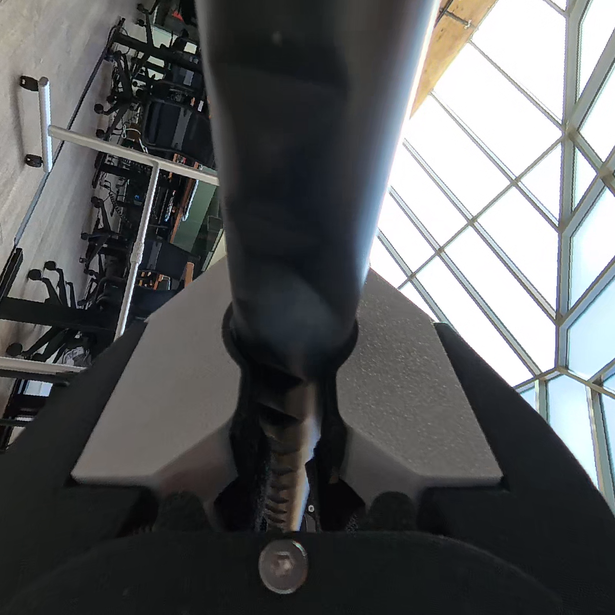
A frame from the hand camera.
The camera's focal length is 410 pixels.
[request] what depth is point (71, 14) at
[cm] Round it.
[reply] 176 cm
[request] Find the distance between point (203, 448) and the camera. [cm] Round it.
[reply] 7 cm
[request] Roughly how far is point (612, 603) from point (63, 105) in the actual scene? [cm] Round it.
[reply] 256 cm
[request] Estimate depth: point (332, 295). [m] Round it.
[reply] 0.07 m
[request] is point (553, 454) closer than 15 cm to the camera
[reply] yep
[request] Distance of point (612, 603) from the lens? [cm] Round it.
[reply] 5 cm
